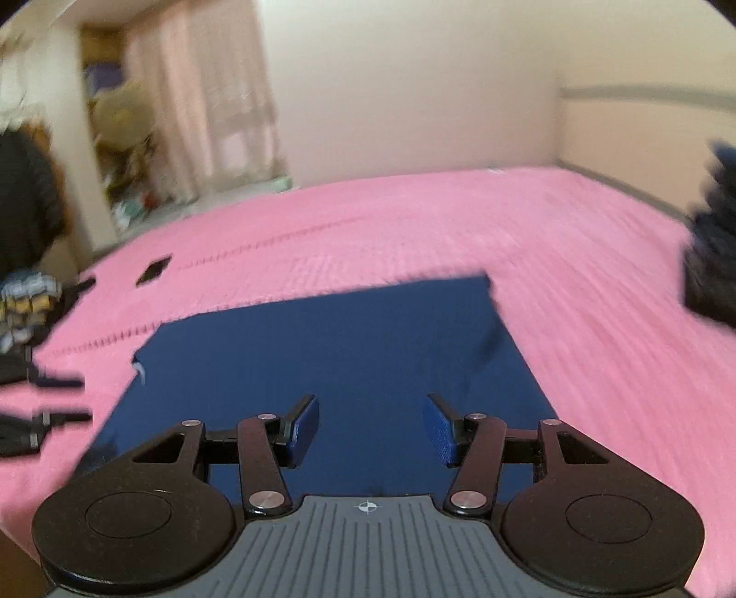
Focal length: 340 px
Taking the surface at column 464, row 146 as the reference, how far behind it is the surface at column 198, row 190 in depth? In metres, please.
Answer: ~0.84 m.
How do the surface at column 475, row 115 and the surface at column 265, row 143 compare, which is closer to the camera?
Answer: The surface at column 475, row 115.
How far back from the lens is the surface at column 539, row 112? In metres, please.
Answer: ~1.23 m.
